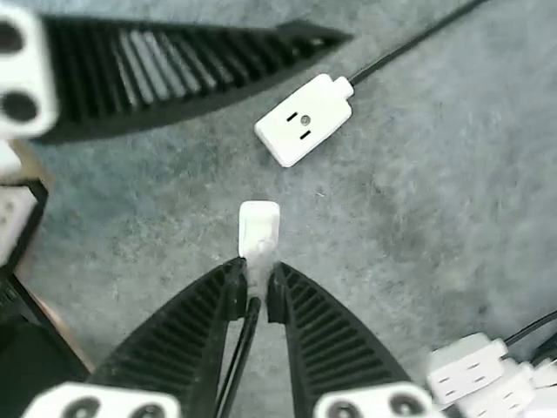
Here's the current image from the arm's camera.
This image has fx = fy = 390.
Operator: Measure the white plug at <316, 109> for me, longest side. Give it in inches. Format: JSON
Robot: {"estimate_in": 2.2}
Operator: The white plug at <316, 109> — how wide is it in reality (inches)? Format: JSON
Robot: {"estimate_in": 1.2}
